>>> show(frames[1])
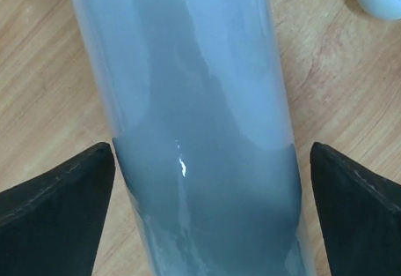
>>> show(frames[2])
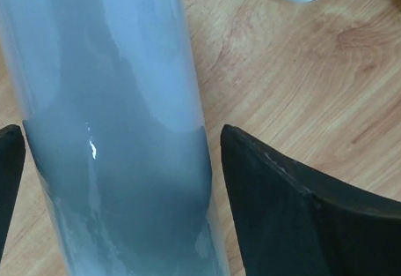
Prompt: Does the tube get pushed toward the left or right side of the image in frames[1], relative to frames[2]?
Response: right

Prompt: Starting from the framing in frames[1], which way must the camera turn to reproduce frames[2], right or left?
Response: right

